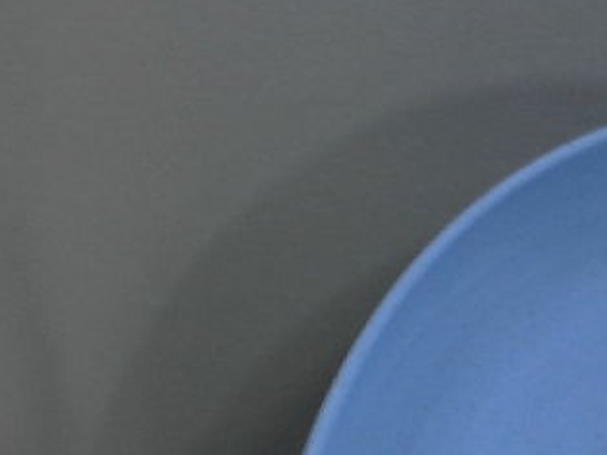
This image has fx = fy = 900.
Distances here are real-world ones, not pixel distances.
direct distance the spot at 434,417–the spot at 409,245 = 3.5 cm.
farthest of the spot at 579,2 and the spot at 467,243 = The spot at 579,2.
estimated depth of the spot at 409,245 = 18.5 cm.
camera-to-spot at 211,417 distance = 16.8 cm.
